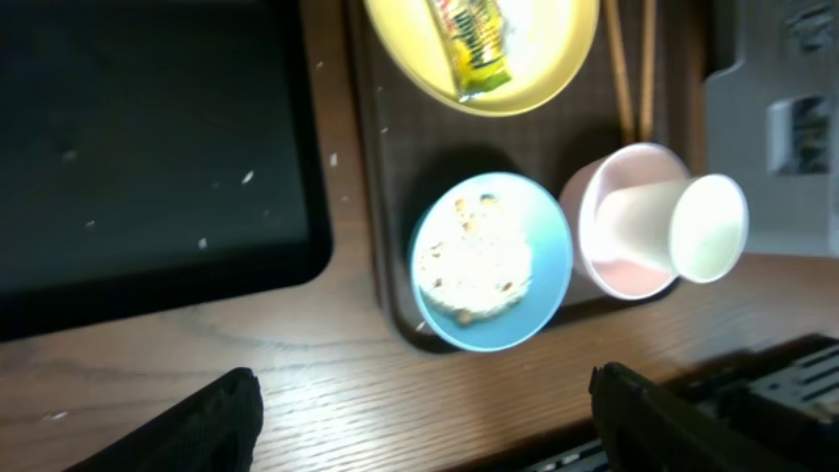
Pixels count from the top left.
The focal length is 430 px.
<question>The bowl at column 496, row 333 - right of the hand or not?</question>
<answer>Yes</answer>
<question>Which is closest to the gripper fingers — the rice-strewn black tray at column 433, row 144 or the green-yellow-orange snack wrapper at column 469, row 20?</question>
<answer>Nearer: the rice-strewn black tray</answer>
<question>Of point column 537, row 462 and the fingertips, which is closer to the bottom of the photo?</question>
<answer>Point column 537, row 462 is closer to the bottom edge than the fingertips.</answer>
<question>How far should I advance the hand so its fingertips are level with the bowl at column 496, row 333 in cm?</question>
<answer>It's 17.5 cm.</answer>
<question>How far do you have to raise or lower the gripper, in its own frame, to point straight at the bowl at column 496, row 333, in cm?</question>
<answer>Go 12.6 cm down.</answer>
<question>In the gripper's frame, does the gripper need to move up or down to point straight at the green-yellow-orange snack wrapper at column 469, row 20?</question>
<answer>Move the gripper up.</answer>
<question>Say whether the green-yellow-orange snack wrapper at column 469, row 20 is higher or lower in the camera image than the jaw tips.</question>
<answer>In the camera image, the green-yellow-orange snack wrapper at column 469, row 20 appears higher than the jaw tips.</answer>
